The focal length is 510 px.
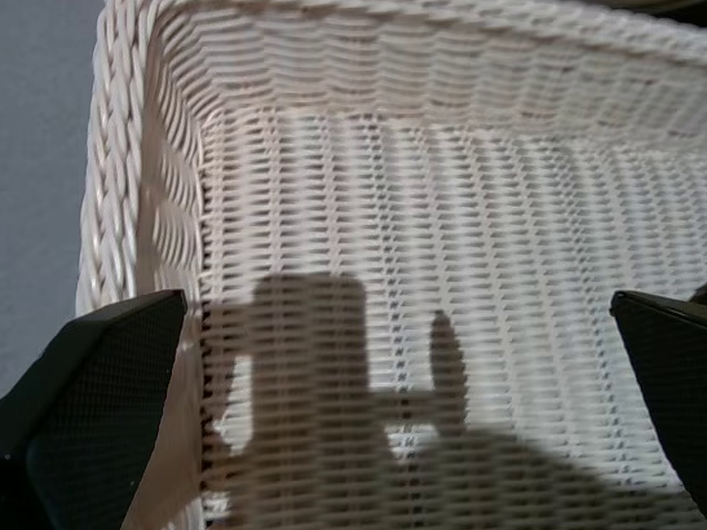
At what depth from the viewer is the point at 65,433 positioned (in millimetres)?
68

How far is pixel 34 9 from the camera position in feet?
2.064

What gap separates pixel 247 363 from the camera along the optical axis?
0.205 meters

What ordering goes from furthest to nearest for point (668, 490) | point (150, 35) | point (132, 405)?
point (668, 490)
point (150, 35)
point (132, 405)

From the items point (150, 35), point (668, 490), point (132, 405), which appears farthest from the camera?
point (668, 490)

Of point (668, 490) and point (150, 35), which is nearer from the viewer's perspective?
point (150, 35)

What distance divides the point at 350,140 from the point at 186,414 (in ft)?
0.449

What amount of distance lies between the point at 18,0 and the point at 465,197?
2.267 ft

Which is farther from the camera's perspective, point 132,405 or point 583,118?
point 583,118

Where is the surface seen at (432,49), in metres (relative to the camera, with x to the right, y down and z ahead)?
(0.033, -0.091, 0.213)

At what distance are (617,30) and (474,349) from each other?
0.150 meters

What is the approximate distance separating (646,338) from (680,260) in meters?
0.209

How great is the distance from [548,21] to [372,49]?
0.073m

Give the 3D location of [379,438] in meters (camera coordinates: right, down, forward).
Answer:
(0.011, 0.073, 0.213)

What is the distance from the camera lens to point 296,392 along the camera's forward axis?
208mm

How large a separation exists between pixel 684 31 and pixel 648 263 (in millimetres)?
111

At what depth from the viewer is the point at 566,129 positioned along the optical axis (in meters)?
0.257

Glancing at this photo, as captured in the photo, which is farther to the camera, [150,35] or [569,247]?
[569,247]

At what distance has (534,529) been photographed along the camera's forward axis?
8.67 inches

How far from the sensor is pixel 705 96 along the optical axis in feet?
0.818

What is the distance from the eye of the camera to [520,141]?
0.256m

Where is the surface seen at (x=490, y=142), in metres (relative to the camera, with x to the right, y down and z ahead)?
(0.068, -0.061, 0.253)

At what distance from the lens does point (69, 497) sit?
0.224 ft
